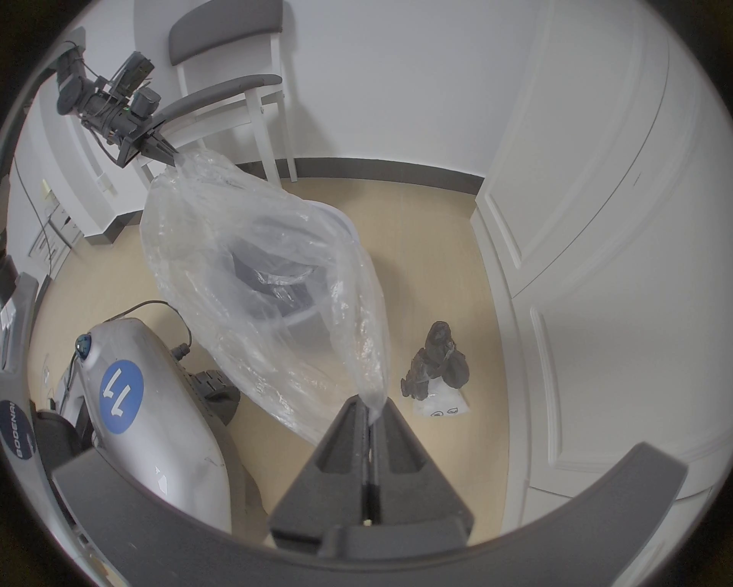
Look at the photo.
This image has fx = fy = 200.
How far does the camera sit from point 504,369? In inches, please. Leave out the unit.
15.8

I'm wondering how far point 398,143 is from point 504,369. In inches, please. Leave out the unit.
32.4

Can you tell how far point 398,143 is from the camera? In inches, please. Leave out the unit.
25.1

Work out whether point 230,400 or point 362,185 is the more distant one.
point 362,185

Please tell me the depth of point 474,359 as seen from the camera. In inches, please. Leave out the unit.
16.4

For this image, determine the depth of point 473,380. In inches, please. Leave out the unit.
15.4

